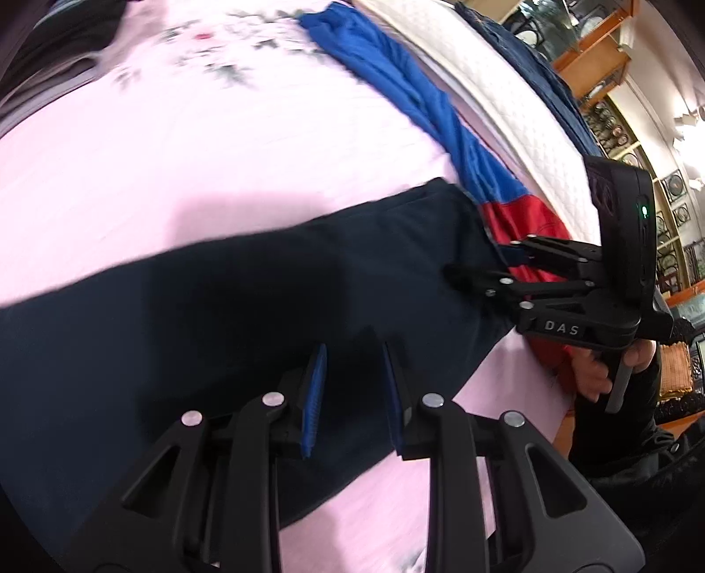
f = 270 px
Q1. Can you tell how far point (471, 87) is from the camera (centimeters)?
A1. Point (471, 87) sits about 32.0cm away.

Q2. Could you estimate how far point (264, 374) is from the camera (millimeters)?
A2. Somewhere near 107mm.

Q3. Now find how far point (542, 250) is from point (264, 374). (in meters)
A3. That's roughly 0.221m.

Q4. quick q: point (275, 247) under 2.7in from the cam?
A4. no

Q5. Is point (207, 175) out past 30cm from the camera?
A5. no

